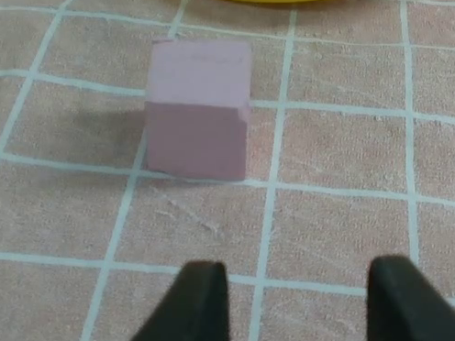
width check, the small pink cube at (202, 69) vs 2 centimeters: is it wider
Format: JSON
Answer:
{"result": true}
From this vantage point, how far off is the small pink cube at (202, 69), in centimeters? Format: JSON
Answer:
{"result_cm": 27.5}
